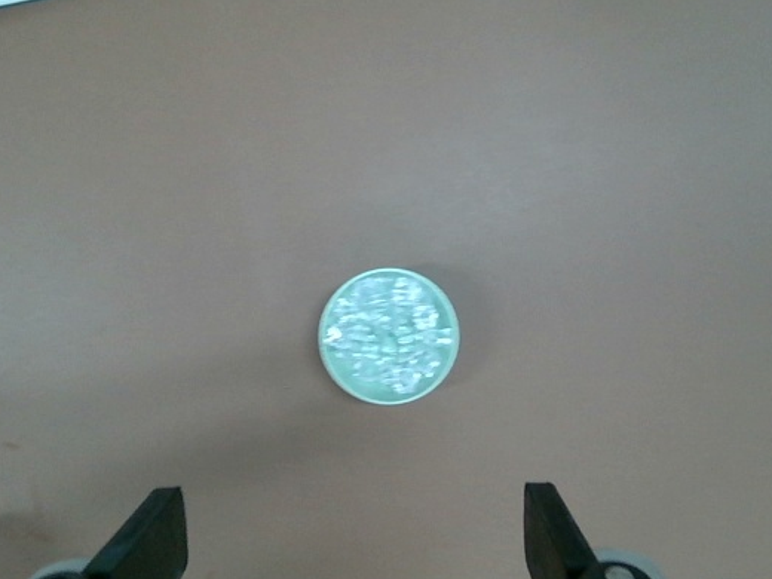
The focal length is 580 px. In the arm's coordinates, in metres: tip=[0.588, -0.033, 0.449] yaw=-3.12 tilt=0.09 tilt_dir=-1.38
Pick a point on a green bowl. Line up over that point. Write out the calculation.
Green bowl: pixel (388, 328)
Spot straight below the gripper: (385, 333)
Gap right in the picture ~ 0.002 m
Gap up in the picture ~ 0.004 m
Picture right, in the arm's axes = (cos(yaw), sin(yaw)) = (cos(-3.12), sin(-3.12)) = (-1.000, -0.022)
Picture up, in the arm's axes = (-sin(yaw), cos(yaw)) = (0.022, -1.000)
Move = gap right * picture right + gap up * picture up = 0.002 * (-1.000, -0.022) + 0.004 * (0.022, -1.000) = (-0.002, -0.004) m
Target = tip + move = (0.588, -0.033) + (-0.002, -0.004) = (0.586, -0.037) m
Distance to move = sqrt((-0.002)**2 + (-0.004)**2) = 0.004 m
Lined up to begin with (within 0.02 m)? 0.004 < 0.02, so yes
